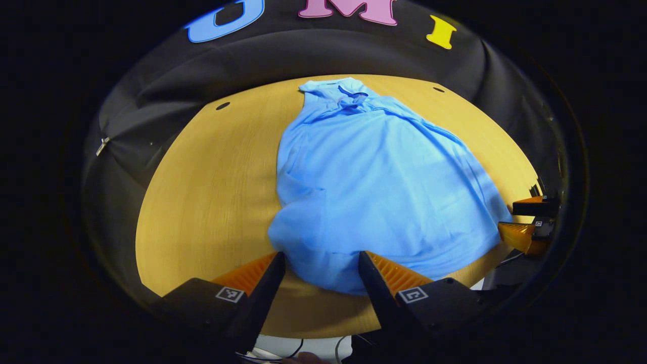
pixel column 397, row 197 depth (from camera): 16.5 centimeters
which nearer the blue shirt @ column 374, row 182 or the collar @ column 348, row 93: The blue shirt
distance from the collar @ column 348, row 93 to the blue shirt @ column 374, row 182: 25.5 centimeters
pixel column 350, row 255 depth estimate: 13.4 centimeters
